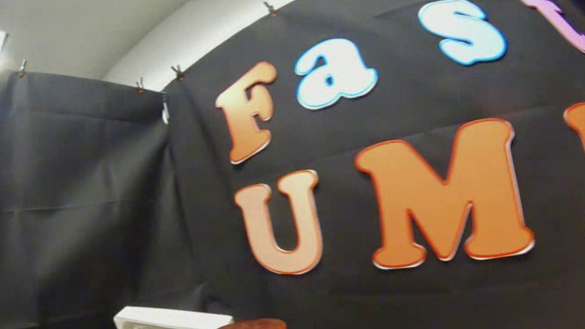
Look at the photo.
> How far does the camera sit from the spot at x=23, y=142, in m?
The spot at x=23, y=142 sits about 0.573 m away.
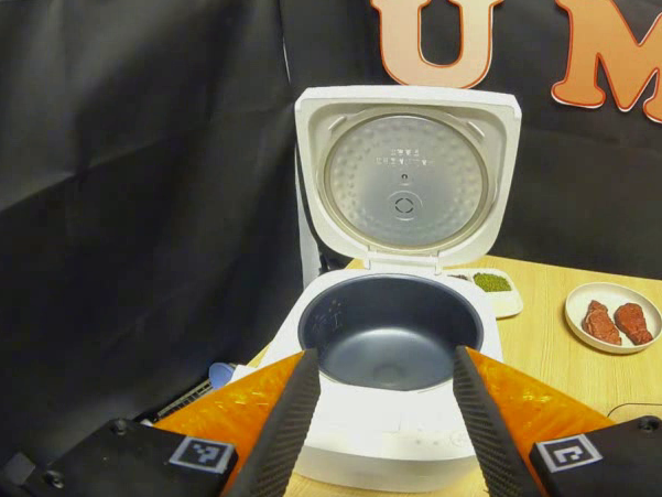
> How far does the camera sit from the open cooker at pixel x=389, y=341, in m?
The open cooker at pixel x=389, y=341 sits about 0.471 m away.
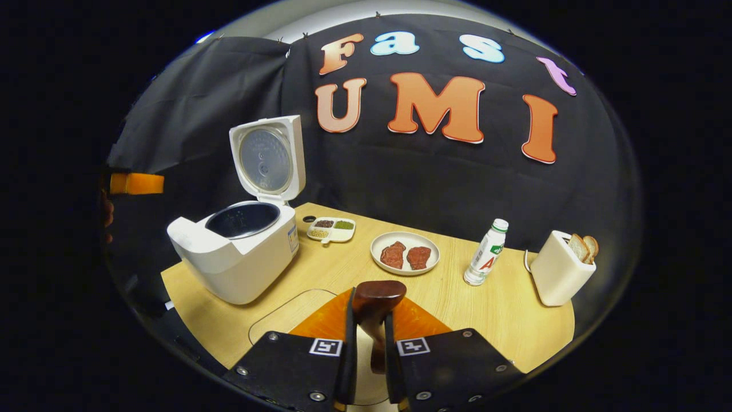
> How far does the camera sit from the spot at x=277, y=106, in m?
The spot at x=277, y=106 sits about 0.937 m away.
